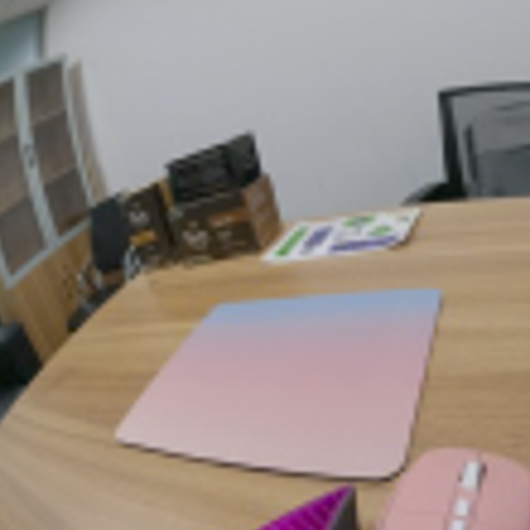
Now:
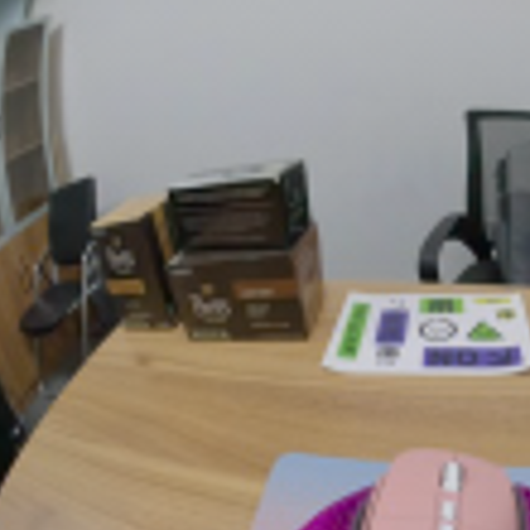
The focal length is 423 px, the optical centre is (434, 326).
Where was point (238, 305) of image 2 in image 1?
[213, 233]
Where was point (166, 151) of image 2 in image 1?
hidden
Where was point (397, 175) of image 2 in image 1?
[397, 160]
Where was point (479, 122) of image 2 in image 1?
[450, 100]
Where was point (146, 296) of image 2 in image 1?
[157, 241]
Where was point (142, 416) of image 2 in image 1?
[143, 309]
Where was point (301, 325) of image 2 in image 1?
[253, 241]
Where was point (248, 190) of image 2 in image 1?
[213, 153]
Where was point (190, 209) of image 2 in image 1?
[180, 174]
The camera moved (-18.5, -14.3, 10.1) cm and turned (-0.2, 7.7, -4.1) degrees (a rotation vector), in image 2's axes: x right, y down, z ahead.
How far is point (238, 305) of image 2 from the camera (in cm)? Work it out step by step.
Same point in image 1: (213, 233)
Lens distortion: too large to triangulate
Estimated depth ≈ 40.4 cm
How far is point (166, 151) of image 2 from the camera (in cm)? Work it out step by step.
Same point in image 1: hidden, so can't triangulate
Estimated depth ≈ 144.7 cm
